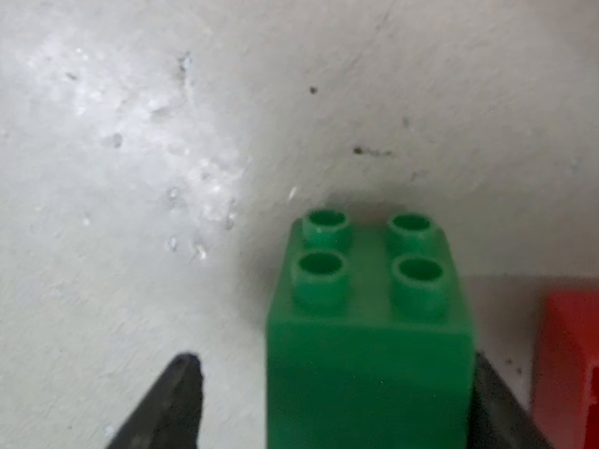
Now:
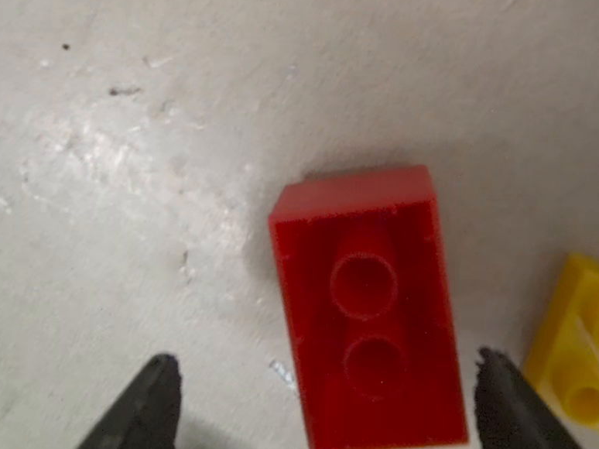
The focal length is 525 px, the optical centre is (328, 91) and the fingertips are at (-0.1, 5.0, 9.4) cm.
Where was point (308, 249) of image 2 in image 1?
out of view
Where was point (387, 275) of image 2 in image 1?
out of view
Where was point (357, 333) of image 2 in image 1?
out of view
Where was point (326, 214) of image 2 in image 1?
out of view
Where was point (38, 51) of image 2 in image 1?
[277, 88]
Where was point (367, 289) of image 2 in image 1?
out of view
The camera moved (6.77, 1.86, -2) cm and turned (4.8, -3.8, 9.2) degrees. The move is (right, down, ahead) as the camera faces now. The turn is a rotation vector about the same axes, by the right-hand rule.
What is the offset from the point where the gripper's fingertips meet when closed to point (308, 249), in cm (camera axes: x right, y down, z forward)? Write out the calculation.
In image 1: out of view, so can't triangulate
Depth by eye: about 10.7 cm
Right of the camera: about -0.4 cm
Down from the camera: about 3.0 cm
Offset = (right, down, depth) - fingertips = (-0.4, 3.0, 10.7) - (-0.1, 5.0, 9.4) = (-0.3, -2.0, 1.3) cm
Between the fingers? no
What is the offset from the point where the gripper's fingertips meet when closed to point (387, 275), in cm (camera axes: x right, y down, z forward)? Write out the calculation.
In image 1: out of view, so can't triangulate
Depth by eye: about 10.4 cm
Right of the camera: about 1.2 cm
Down from the camera: about 3.4 cm
Offset = (right, down, depth) - fingertips = (1.2, 3.4, 10.4) - (-0.1, 5.0, 9.4) = (1.3, -1.6, 1.0) cm
Between the fingers? no
